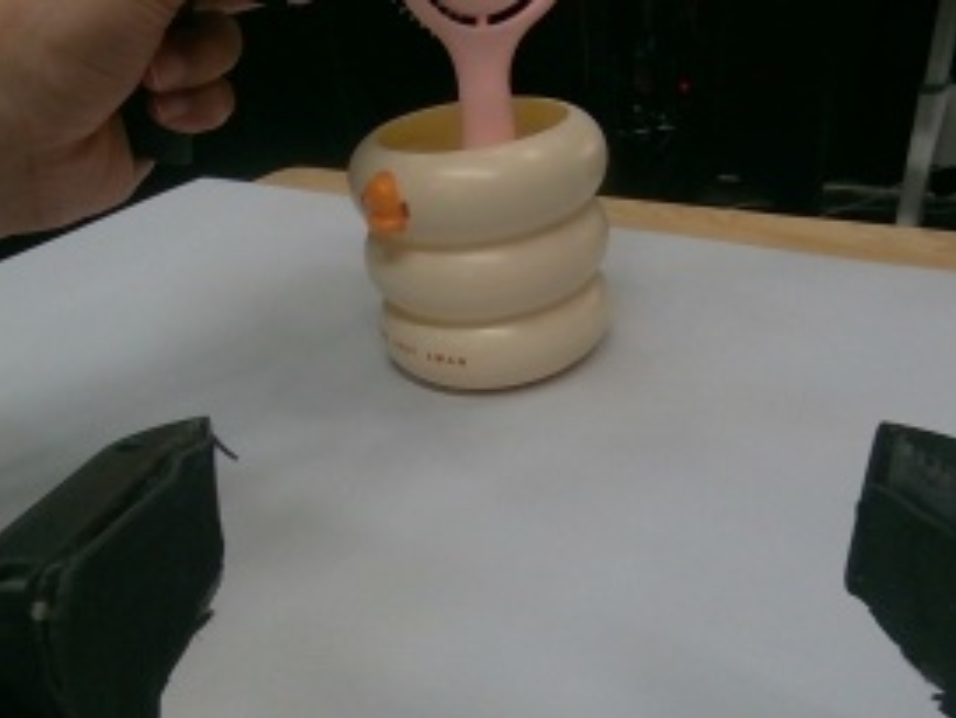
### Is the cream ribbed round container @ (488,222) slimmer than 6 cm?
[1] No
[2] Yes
1

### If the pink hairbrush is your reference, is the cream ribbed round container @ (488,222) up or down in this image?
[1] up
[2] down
2

